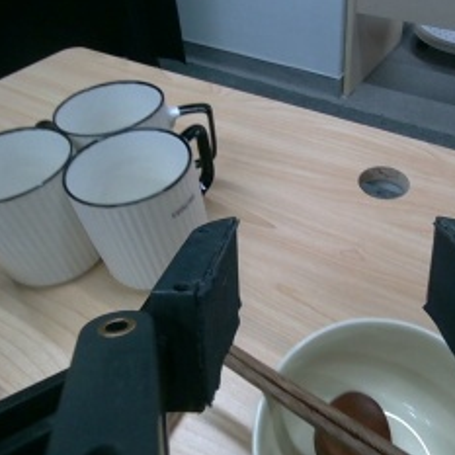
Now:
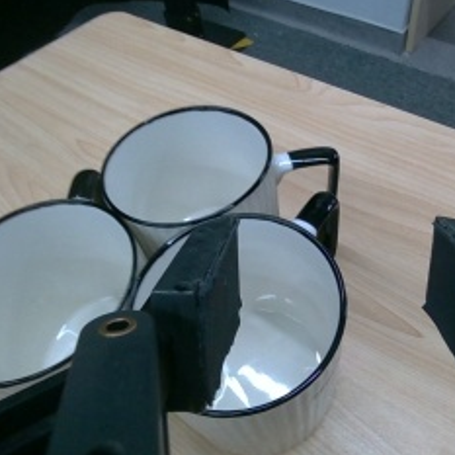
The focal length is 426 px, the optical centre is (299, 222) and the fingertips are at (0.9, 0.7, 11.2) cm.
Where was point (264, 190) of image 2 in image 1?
[156, 121]
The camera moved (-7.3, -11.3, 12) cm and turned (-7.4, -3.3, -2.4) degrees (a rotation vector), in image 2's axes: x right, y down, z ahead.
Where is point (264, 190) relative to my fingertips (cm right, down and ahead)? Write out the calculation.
Match in image 1: (156, 121)
Lens distortion: small
Corrected for the turn = (156, 121) rotated by (7.4, 3.3, 2.4) degrees = (183, 57)
Shift in y = 57 - 190 = -133 px
Pixels from centre = 57 - 222 = -165 px
Depth = (focal length · move down - pixels from centre · move ahead) / shift = (426 · (-11.3) - (-165) · 12) / (-133) = (-4813.8 - (-1980)) / (-133) = -2833.8 / (-133) = 21.3 cm
Right of the camera = (x - centre x) · depth / focal length = (264 - 299) · 21.3 / 426 = -1.8 cm
Down from the camera = (y - centre y) · depth / focal length = (190 - 222) · 21.3 / 426 = -1.6 cm
Offset = (right, down, depth) - fingertips = (-1.8, -1.6, 21.3) - (0.9, 0.7, 11.2) = (-2.7, -2.3, 10.1) cm
Between the fingers? no
